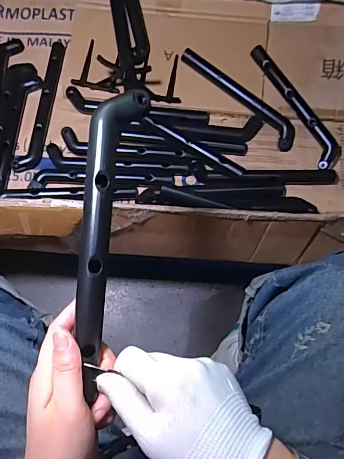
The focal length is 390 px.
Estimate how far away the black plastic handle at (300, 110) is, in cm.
67.6
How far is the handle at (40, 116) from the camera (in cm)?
68.8
